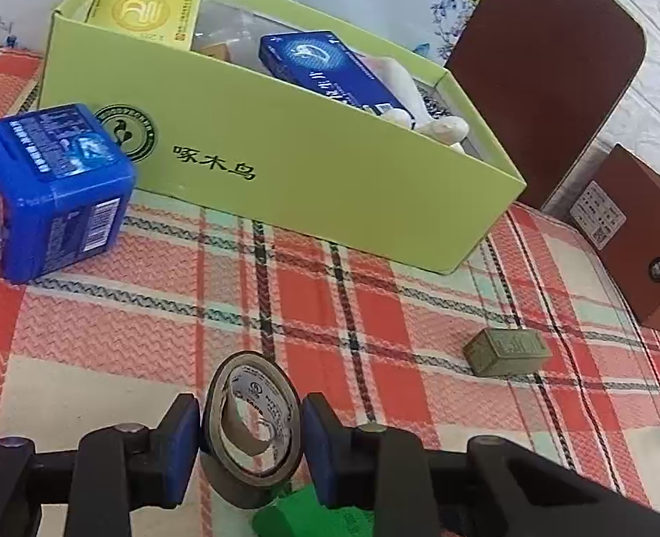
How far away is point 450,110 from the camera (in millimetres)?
395

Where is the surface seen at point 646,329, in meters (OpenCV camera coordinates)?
(0.338, 0.062, 0.491)

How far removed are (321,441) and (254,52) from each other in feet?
1.10

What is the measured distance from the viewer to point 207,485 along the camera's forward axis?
0.18 m

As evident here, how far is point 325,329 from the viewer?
0.27 metres

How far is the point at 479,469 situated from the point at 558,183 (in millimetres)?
534

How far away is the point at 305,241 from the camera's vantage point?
31.4 cm

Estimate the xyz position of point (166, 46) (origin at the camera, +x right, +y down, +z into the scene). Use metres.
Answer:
(-0.072, -0.101, 0.219)

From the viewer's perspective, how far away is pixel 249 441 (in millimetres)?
134

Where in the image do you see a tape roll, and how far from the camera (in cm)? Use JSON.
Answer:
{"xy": [252, 436], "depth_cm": 13.4}

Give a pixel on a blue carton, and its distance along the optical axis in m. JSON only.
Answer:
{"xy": [324, 67], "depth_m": 0.323}

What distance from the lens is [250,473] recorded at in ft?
0.42

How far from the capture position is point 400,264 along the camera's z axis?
34.6 centimetres

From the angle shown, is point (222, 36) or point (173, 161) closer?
point (173, 161)

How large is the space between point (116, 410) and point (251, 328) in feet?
0.26

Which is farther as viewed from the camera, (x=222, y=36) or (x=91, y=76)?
(x=222, y=36)

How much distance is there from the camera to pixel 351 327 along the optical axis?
0.28 meters

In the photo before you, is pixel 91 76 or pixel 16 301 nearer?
pixel 16 301

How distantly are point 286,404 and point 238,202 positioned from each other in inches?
6.78
